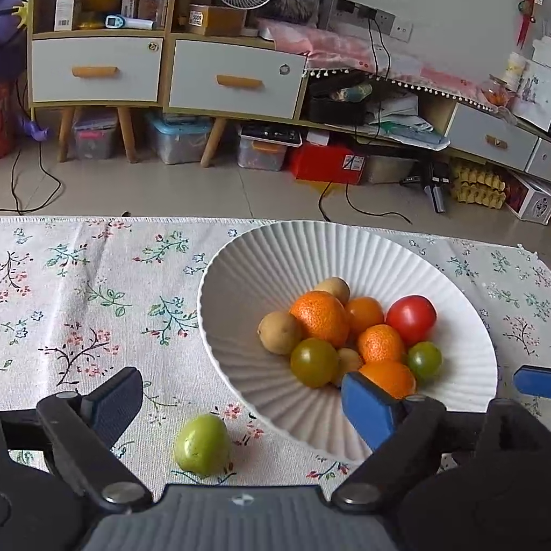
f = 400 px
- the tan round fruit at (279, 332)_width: 1.0 in.
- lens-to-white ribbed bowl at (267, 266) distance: 11.4 in.
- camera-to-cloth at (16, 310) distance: 10.1 in.
